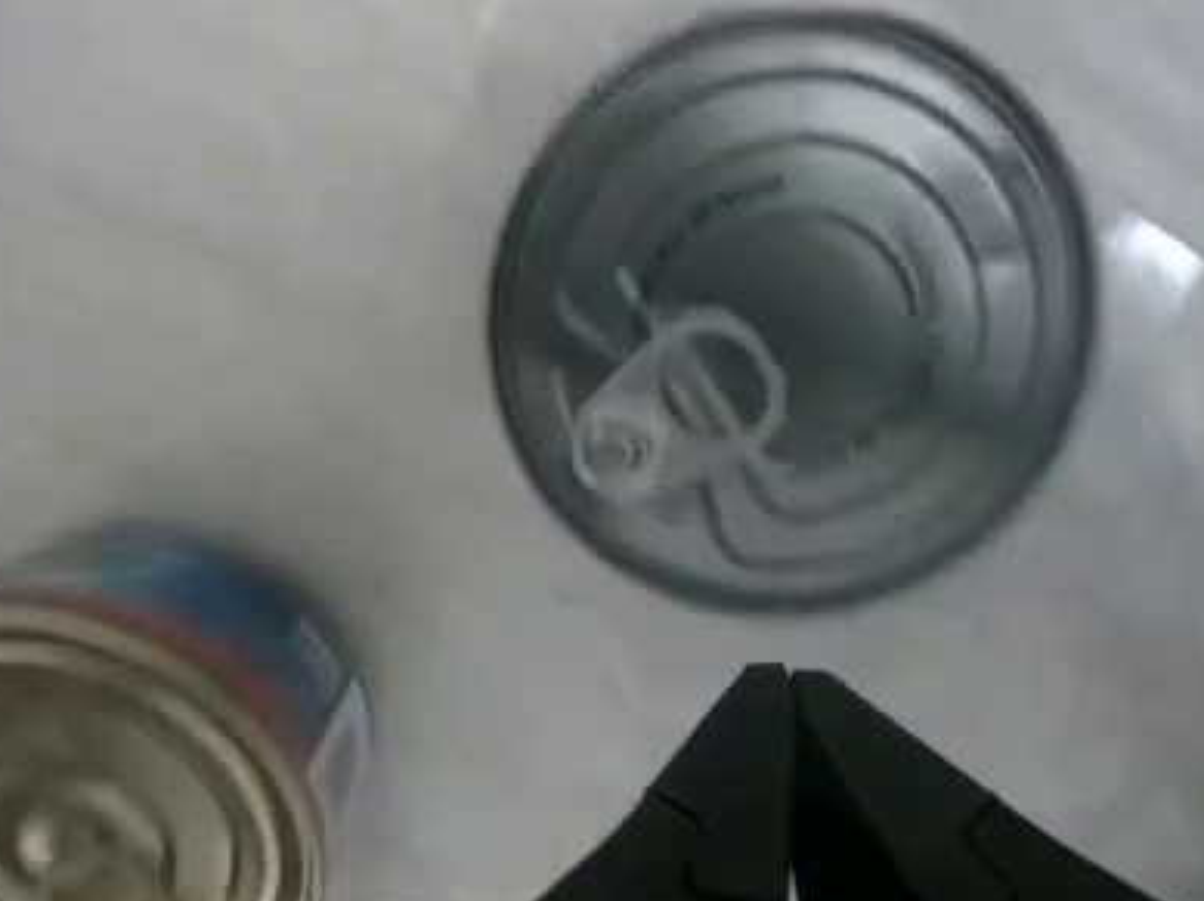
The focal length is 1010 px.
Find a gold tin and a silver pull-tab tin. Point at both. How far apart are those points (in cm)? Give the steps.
Gold tin: at (51, 803), depth: about 15.6 cm
Silver pull-tab tin: at (790, 304), depth: about 16.9 cm
Difference in the image plane: about 14.2 cm
Depth difference = 16.9 - 15.6 = 1.3 cm
Straight-line distance = sqrt(difference in the image plane^2 + depth difference^2) = sqrt(14.2^2 + 1.3^2) = 14.3 cm
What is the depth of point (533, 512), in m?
0.18
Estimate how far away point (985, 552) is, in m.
0.19
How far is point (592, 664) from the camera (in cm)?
19.5
